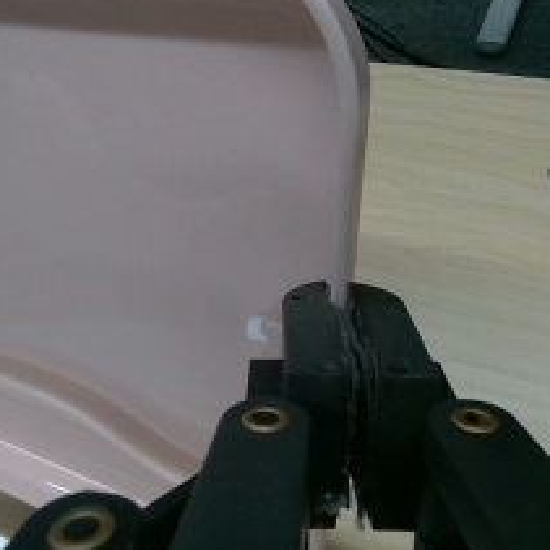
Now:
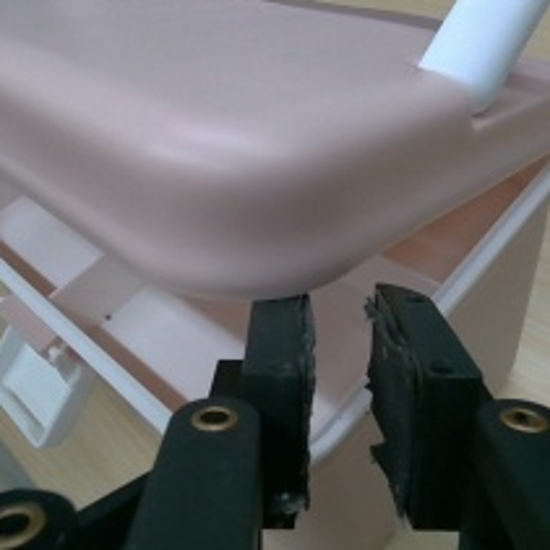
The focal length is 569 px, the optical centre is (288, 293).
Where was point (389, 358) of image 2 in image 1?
on the gripper
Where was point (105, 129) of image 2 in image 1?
out of view
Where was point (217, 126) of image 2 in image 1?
out of view
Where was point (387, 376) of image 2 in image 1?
on the gripper
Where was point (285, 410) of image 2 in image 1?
on the gripper
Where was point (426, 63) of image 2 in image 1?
out of view
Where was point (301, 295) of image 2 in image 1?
on the gripper
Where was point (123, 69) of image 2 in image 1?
out of view
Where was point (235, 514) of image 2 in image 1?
on the gripper
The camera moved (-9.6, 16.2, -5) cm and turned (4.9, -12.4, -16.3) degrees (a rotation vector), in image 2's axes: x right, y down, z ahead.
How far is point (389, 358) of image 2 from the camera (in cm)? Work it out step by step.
Same point in image 1: it moves with the camera, so can't triangulate
Estimated depth ≈ 9.1 cm
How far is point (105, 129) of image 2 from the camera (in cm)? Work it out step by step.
Same point in image 1: out of view, so can't triangulate
Estimated depth ≈ 9.1 cm
